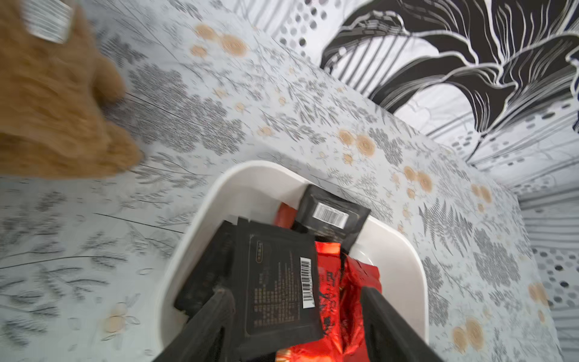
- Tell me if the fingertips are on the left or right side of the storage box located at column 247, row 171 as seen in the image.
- right
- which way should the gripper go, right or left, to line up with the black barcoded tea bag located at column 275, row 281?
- left
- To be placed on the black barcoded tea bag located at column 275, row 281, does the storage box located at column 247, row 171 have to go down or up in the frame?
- down
